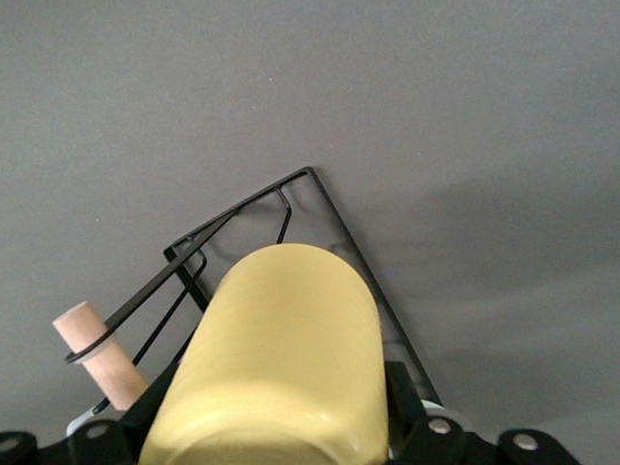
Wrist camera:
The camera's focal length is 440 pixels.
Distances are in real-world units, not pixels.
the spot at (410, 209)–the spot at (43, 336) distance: 0.34 metres.
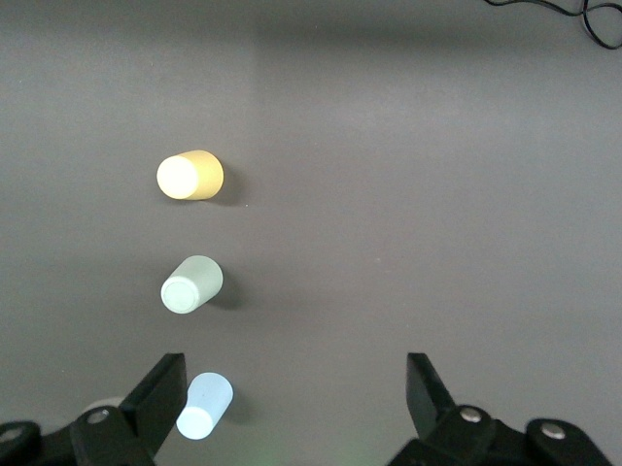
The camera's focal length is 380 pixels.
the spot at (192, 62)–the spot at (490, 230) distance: 0.51 metres.
